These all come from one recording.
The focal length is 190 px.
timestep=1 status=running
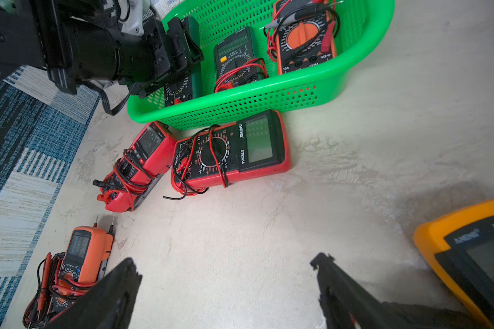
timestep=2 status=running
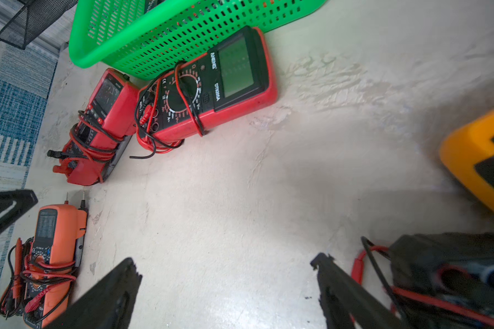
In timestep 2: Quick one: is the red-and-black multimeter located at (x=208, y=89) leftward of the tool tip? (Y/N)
Y
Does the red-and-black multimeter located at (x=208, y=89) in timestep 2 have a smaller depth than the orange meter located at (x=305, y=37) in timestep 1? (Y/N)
Y
